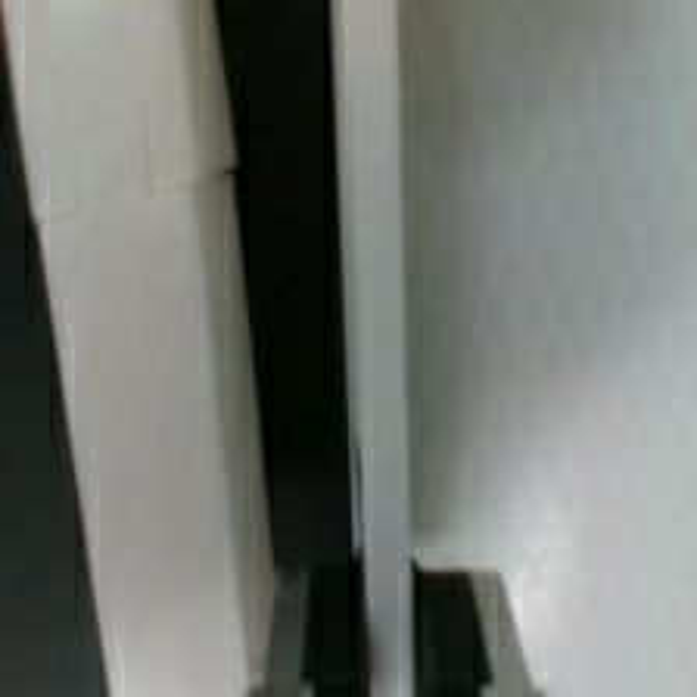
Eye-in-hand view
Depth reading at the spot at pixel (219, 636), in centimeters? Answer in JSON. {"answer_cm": 7.3}
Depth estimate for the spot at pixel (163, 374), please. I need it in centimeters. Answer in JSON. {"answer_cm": 6.7}
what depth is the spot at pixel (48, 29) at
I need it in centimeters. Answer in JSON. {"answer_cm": 6.1}
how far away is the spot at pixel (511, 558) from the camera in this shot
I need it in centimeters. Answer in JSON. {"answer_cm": 10.5}
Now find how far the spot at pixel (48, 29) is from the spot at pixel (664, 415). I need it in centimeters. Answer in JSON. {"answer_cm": 11.4}
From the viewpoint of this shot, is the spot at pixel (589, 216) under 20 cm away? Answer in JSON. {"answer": true}
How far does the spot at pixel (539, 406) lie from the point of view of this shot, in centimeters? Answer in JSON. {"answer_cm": 10.1}
